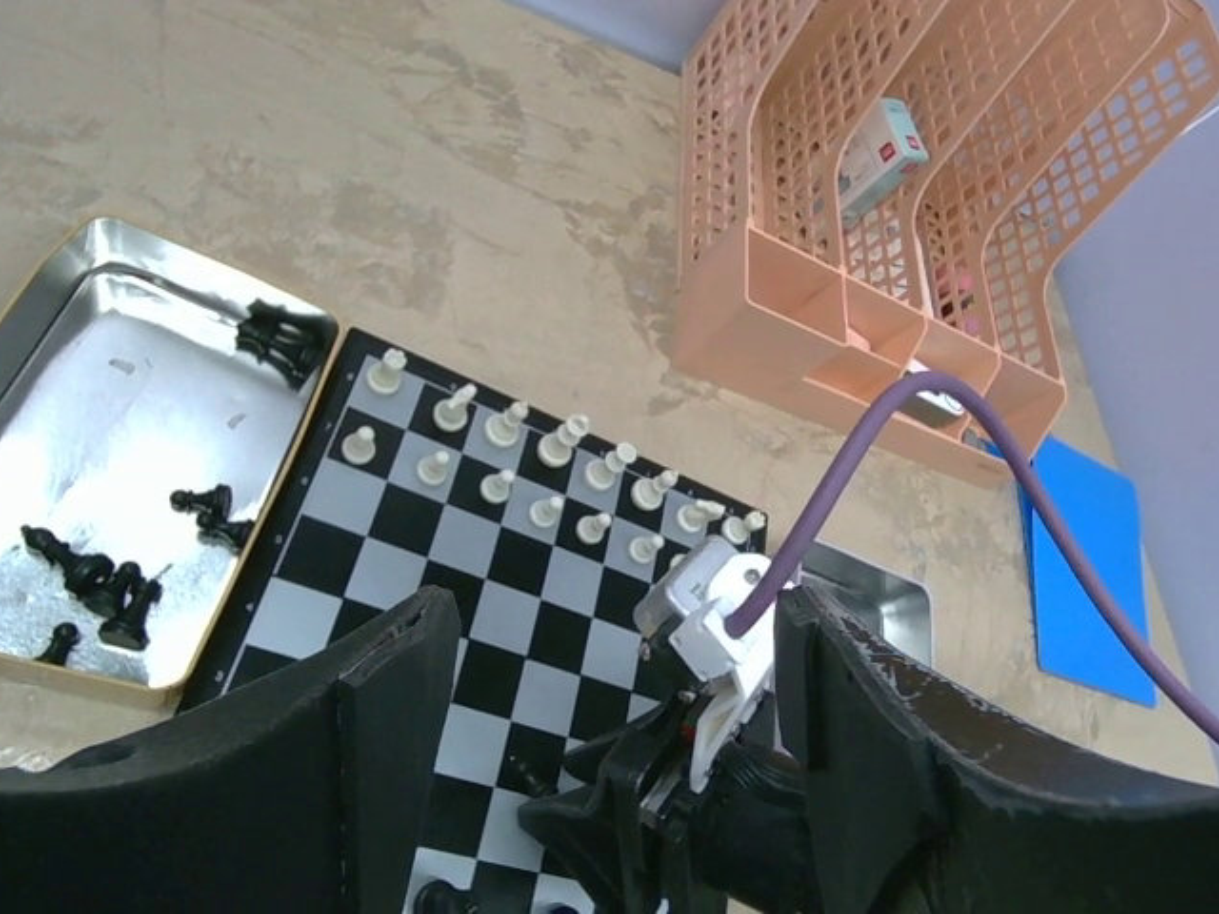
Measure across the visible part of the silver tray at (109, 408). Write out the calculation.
Actual size ~ 19.3 cm
Edge pixels: (0, 651), (180, 248)
Apparent size = sqrt((180 - 0)**2 + (651 - 248)**2) = 441 px
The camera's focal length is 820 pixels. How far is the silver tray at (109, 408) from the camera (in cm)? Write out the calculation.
Depth = focal length * actual size / apparent size = 820 * 19.3 / 441 = 35.9 cm
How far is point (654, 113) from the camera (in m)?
0.665
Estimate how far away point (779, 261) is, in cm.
55.5
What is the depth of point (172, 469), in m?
0.374
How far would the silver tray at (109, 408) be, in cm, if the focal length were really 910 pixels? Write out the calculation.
Depth = focal length * actual size / apparent size = 910 * 19.3 / 441 = 39.8 cm
